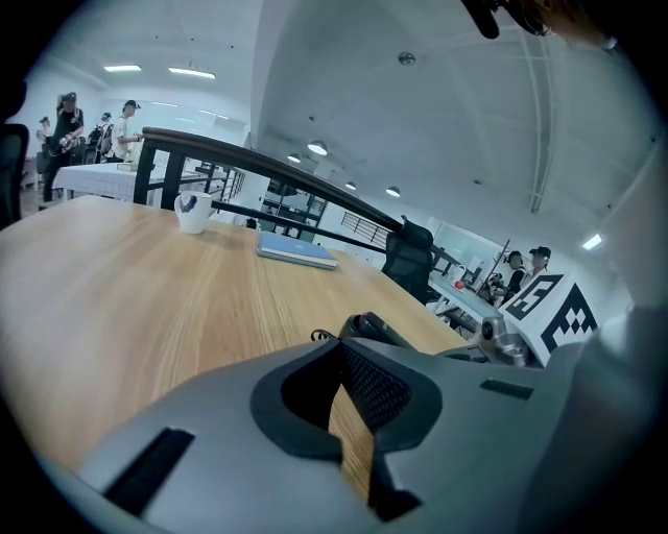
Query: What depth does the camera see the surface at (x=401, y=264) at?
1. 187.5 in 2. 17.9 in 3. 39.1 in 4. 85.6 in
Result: 3.
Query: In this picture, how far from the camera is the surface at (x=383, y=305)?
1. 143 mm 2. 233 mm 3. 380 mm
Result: 3.
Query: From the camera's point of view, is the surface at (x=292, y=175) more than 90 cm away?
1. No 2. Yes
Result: 1.
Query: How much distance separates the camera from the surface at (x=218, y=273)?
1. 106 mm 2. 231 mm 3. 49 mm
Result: 2.
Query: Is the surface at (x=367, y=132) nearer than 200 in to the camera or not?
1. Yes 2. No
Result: 1.
